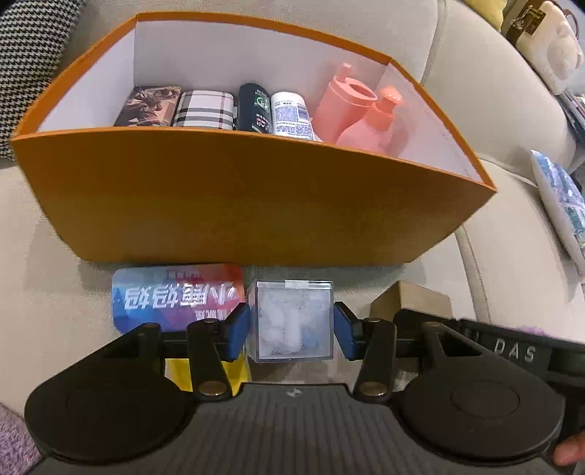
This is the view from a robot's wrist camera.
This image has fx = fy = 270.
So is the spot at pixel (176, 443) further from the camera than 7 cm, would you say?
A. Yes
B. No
B
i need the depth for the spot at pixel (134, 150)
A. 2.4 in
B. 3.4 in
B
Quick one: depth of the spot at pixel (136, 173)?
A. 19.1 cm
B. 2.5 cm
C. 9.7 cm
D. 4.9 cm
C
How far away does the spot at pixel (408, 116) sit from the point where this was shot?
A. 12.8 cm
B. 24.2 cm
B
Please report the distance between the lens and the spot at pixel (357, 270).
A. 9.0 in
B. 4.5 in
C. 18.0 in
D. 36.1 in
A
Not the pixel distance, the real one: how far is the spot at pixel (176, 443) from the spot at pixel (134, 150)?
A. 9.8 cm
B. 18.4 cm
A
